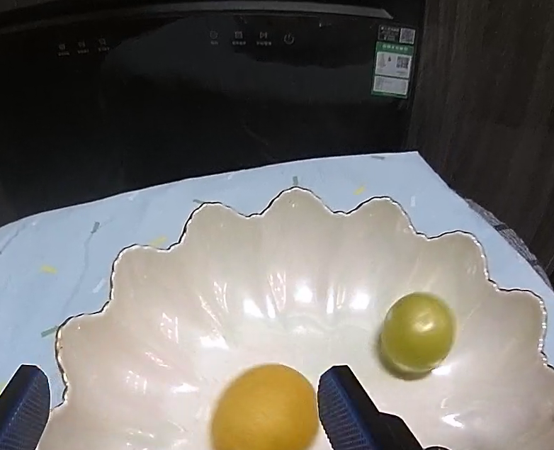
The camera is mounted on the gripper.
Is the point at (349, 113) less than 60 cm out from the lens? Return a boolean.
True

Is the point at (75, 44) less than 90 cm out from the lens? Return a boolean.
True

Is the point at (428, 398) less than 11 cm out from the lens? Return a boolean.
False

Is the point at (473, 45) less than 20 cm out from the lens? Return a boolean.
False

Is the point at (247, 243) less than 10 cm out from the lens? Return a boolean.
False

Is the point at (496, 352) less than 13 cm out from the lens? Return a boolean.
False

